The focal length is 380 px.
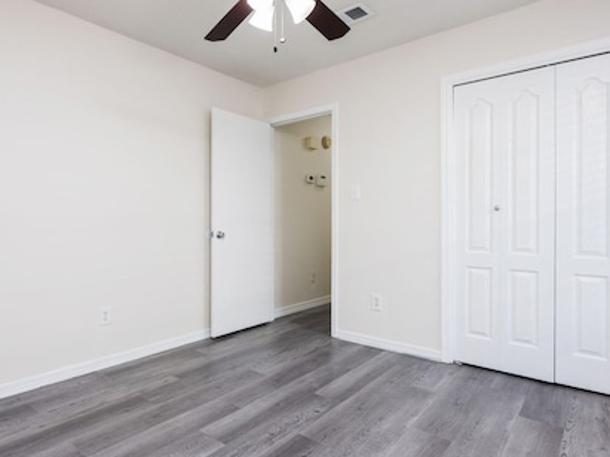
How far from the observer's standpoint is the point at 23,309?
2.16 meters

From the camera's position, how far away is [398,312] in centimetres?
314

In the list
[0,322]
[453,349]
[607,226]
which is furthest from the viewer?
[453,349]

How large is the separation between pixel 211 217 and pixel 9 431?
204 cm

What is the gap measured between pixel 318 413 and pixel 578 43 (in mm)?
2669

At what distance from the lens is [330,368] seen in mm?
2735

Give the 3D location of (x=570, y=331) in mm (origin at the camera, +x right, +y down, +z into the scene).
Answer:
(1622, 649, 2577)

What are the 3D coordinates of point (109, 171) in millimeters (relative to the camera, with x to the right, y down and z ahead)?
(-1456, -418, 2635)

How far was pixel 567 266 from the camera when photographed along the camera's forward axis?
2.58 meters

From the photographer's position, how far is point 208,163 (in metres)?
3.39

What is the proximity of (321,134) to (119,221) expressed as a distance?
2894mm

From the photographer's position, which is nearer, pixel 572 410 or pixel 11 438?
pixel 11 438

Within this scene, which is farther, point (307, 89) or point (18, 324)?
point (307, 89)

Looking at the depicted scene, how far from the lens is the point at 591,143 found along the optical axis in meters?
2.52

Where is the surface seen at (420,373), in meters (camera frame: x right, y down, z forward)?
(0.77, 1.01, 2.72)

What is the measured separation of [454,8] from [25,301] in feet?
11.0

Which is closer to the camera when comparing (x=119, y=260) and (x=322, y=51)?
(x=119, y=260)

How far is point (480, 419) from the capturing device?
2124mm

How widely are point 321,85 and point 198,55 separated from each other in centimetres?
113

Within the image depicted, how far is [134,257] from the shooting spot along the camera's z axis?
279 centimetres

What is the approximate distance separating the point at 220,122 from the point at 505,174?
226cm

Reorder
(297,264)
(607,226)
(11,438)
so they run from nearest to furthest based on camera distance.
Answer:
(11,438)
(607,226)
(297,264)

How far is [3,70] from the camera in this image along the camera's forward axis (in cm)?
210
